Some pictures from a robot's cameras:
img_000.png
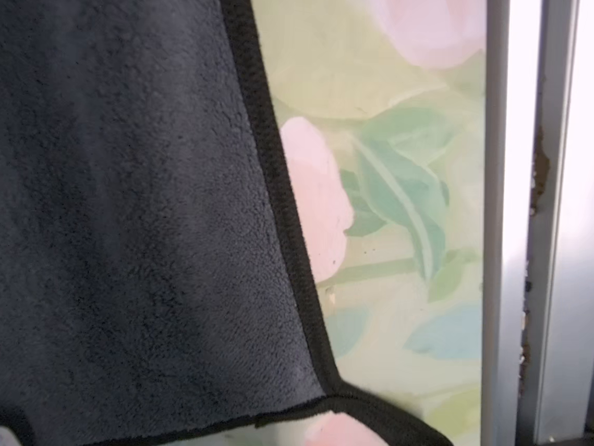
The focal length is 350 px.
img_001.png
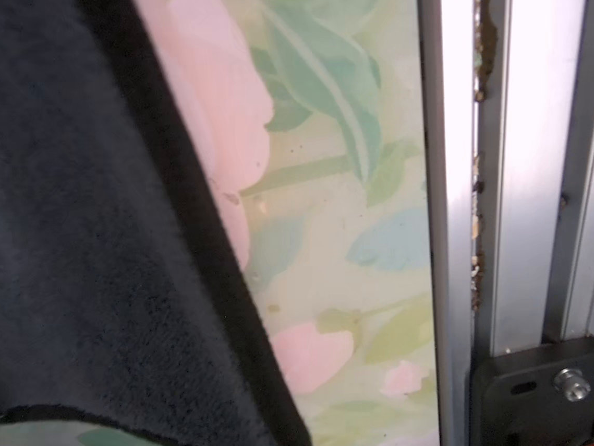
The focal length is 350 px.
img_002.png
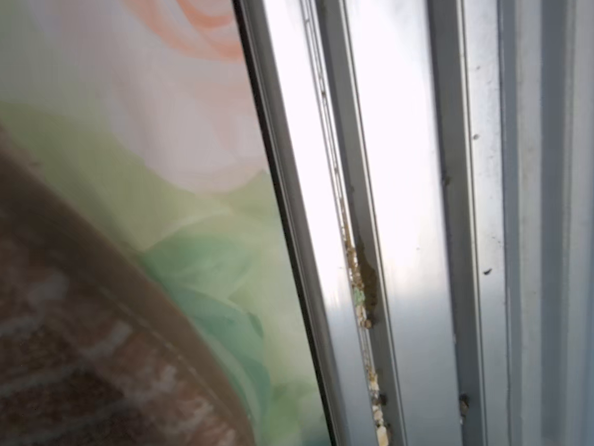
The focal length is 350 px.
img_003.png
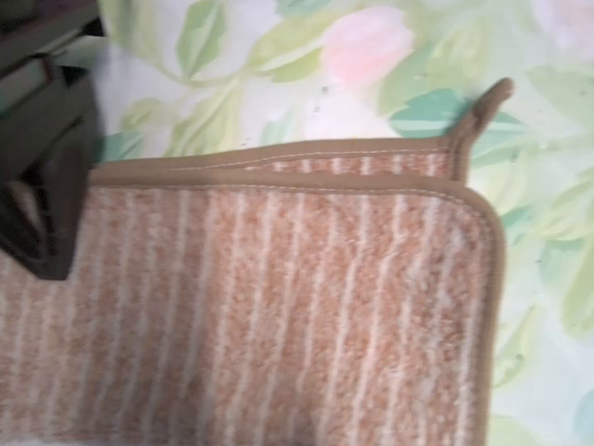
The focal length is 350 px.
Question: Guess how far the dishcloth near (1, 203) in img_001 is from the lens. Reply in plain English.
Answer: Along the camera's viewing axis, the dishcloth near (1, 203) in img_001 is 105 millimetres out.

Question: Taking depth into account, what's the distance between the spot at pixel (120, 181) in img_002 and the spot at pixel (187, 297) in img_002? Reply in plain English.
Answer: The distance from the spot at pixel (120, 181) in img_002 to the spot at pixel (187, 297) in img_002 is 29 millimetres.

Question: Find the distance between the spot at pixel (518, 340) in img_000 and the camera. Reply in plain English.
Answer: Relative to the camera, the spot at pixel (518, 340) in img_000 sits at a depth of 130 millimetres.

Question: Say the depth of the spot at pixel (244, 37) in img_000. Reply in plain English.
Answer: The depth of the spot at pixel (244, 37) in img_000 is 99 millimetres.

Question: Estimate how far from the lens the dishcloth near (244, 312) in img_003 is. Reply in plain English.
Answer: The distance between the lens and the dishcloth near (244, 312) in img_003 is 156 millimetres.

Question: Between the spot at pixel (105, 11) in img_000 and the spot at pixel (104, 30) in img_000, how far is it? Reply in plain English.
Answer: The distance of the spot at pixel (104, 30) in img_000 from the spot at pixel (105, 11) in img_000 is about 4 millimetres.

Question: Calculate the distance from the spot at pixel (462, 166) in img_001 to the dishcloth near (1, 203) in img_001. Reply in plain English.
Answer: The estimated distance from the dishcloth near (1, 203) in img_001 to the spot at pixel (462, 166) in img_001 is 140 millimetres.

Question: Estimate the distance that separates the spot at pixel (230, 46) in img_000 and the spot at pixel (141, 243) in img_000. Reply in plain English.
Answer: The 3D distance between the spot at pixel (230, 46) in img_000 and the spot at pixel (141, 243) in img_000 comes to 62 millimetres.

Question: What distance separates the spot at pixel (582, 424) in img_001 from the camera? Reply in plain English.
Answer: The spot at pixel (582, 424) in img_001 sits 138 millimetres from the camera.

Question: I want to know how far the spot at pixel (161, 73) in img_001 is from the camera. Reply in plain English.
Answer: The depth of the spot at pixel (161, 73) in img_001 is 98 millimetres.

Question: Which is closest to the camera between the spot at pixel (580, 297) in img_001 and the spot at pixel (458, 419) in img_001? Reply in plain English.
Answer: Of the spot at pixel (580, 297) in img_001 and the spot at pixel (458, 419) in img_001, nearest the camera position is the spot at pixel (580, 297) in img_001.

